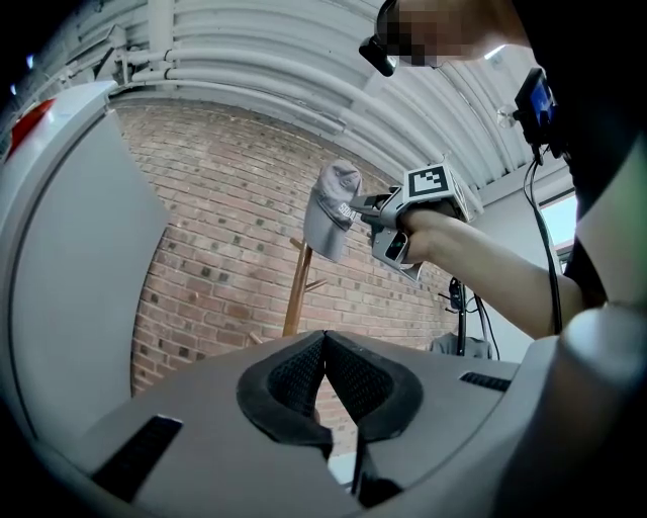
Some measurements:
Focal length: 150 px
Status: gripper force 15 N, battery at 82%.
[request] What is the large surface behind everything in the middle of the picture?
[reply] A brick wall
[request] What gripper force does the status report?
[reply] The gripper force is 15 N.
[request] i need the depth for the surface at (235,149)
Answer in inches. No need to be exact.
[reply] 29 in
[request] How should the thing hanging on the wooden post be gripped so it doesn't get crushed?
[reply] Pinch it lightly by the edge of its brim and lift it straight up off the post.
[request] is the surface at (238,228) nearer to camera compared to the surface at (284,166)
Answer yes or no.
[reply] Yes
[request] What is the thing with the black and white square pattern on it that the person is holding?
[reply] It is a hand-held gripper with a printed marker on it.
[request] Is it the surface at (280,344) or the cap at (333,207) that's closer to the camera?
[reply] The surface at (280,344)
